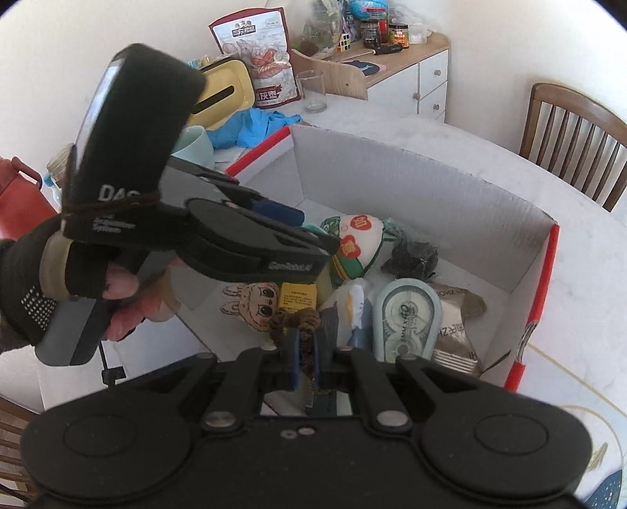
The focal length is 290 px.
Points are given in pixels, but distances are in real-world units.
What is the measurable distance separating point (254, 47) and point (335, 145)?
39.0 cm

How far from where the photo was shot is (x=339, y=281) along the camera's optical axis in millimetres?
268

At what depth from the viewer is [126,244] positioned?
0.096 meters

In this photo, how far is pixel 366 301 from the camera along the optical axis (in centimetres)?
20.0

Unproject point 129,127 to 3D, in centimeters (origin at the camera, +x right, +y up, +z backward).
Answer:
(-5.8, 4.6, -7.4)

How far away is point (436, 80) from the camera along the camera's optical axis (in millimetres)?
762

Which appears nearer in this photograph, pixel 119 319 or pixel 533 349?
pixel 119 319

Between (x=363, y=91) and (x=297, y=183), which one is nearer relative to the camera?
(x=297, y=183)

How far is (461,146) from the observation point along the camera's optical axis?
15.38 inches

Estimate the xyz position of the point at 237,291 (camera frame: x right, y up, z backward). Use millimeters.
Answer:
(-69, -24, -280)

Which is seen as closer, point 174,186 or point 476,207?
point 174,186

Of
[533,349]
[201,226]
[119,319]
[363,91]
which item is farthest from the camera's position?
[363,91]

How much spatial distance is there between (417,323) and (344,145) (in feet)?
0.593

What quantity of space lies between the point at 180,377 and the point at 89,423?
3.5 centimetres

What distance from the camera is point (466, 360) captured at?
190 mm

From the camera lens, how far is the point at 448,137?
40.9 cm

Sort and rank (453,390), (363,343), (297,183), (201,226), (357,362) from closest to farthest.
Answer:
(453,390), (357,362), (201,226), (363,343), (297,183)

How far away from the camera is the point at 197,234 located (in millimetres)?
112

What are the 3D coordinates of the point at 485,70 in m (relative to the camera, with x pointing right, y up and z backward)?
(0.630, 0.698, -0.710)

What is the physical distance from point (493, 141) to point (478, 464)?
4.031ft

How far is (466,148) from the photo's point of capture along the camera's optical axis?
15.29 inches

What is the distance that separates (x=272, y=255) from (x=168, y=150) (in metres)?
0.065

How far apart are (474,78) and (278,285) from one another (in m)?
1.068
